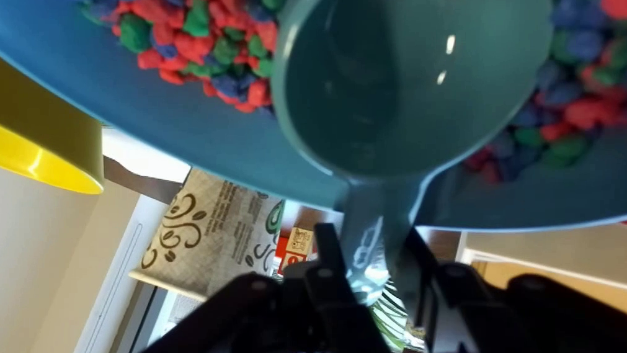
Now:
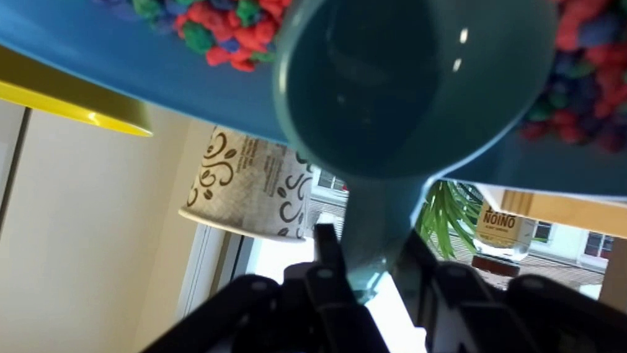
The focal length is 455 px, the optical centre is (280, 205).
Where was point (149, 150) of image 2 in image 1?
[48, 221]
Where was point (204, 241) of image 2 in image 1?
[97, 325]
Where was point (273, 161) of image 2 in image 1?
[244, 227]
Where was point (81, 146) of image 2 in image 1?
out of view
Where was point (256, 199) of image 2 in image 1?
[223, 265]
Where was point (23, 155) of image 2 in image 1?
out of view
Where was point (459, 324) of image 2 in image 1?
on the gripper
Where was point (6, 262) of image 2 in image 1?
out of view
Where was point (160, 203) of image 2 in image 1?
[51, 279]
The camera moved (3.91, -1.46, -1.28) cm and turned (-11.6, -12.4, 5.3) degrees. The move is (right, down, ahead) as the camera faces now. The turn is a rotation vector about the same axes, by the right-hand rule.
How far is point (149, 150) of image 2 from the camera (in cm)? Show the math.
In image 1: (48, 221)
Lens distortion: small
Corrected for the turn = (48, 221) rotated by (11.6, 12.4, -5.3) degrees = (158, 146)
Disparity in x = 158 - 149 = 9 px, too small to triangulate
Depth ≈ 175.1 cm
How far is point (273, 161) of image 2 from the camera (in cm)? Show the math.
In image 1: (244, 227)
Lens distortion: small
Corrected for the turn = (244, 227) rotated by (11.6, 12.4, -5.3) degrees = (341, 133)
Disparity in x = 341 - 273 = 68 px
Pixels from centre = 341 - 280 = 61 px
Depth = (focal length × move right - pixels from centre × move ahead) / disparity = (455 × 3.91 - 61 × (-1.28)) / 68 = (1779.05 - (-78.08)) / 68 = 1857.13 / 68 = 27.3 cm
